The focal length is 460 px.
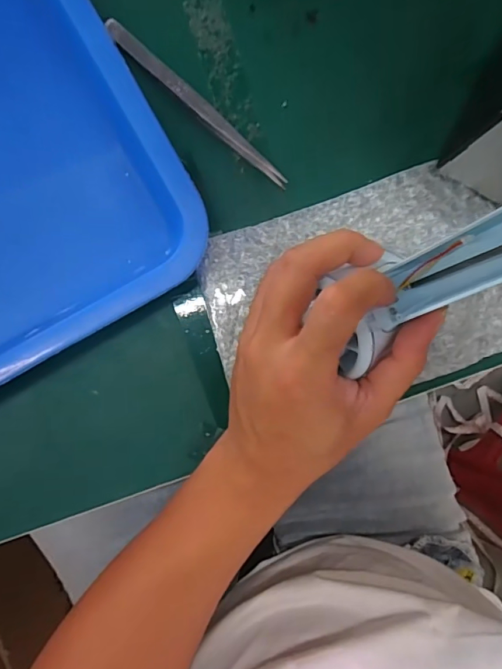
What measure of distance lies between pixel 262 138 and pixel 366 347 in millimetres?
153

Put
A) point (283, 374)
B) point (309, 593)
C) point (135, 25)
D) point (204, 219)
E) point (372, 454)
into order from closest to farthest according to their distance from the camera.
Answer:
point (283, 374), point (204, 219), point (135, 25), point (309, 593), point (372, 454)

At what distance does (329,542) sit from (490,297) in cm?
23.4

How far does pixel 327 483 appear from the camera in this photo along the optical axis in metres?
0.435

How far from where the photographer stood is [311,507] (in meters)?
0.431

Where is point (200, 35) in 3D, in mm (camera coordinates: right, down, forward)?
(-31, -183, 283)

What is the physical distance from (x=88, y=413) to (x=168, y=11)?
0.823ft

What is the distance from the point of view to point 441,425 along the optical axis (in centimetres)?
100.2

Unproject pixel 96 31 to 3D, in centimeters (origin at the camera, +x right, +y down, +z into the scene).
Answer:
(-8.4, -16.4, 25.1)

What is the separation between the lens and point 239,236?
0.932ft

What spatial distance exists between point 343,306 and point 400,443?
12.05 inches

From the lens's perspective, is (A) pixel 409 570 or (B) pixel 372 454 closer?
(A) pixel 409 570

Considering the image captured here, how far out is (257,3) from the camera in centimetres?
28.3

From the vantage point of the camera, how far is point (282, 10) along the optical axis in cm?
28.4

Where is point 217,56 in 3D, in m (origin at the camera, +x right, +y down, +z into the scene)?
(-0.021, -0.170, 0.284)

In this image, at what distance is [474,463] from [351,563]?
696mm

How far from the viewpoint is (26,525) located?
297mm

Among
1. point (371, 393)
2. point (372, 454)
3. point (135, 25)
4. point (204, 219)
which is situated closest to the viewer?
point (371, 393)

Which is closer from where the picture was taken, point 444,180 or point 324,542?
point 444,180

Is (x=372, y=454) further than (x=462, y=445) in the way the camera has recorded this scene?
No

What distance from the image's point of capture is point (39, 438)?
0.960 feet

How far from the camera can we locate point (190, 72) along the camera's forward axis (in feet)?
0.927

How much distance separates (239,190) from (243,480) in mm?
172
